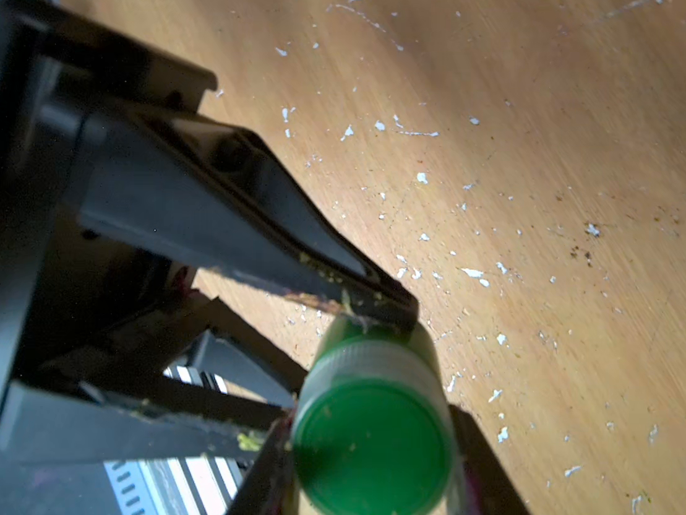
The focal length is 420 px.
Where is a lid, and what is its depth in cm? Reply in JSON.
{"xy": [372, 457], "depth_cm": 7.8}
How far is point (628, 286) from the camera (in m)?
0.262
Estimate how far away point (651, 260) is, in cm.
25.8
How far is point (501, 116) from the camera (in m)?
0.288
